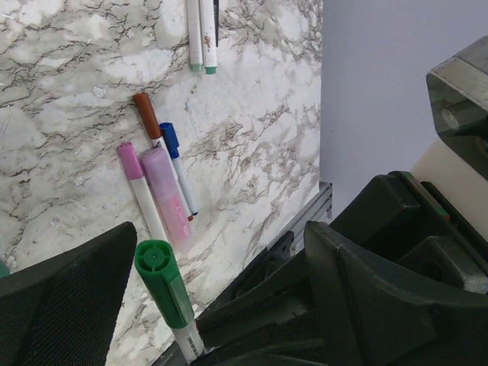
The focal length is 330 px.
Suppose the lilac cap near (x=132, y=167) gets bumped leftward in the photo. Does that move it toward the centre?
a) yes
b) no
b
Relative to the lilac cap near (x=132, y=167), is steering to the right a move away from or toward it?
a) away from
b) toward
a
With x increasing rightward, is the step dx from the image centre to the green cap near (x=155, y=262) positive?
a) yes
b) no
b
